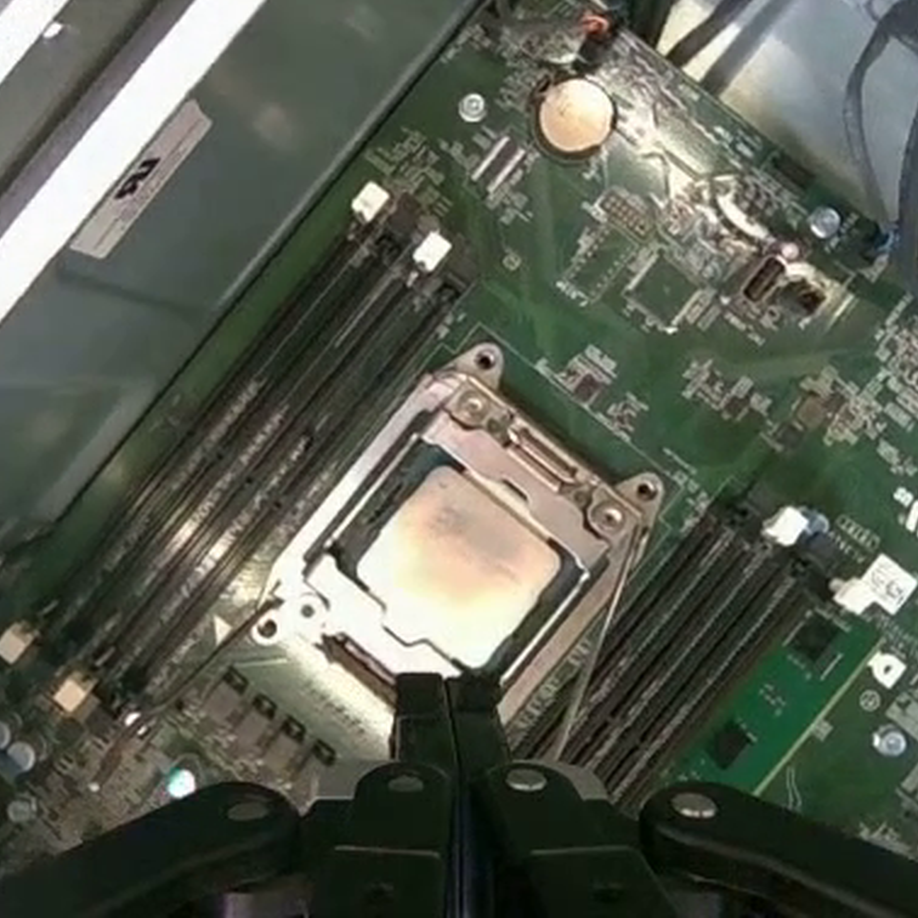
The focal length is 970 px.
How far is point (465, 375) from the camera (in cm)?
25.9
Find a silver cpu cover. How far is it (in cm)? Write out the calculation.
Position in the image: (467, 547)
Opposite edges: (364, 675), (555, 442)
Size in pixels = √((555 − 364)² + (675 − 442)²) = 301 px
Real size ≈ 8.0 cm
Distance from the camera = focal length × real size ÷ size in pixels = 970 × 8.0 ÷ 301 = 25.8 cm
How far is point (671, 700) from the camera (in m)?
0.256
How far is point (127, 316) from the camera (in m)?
0.198
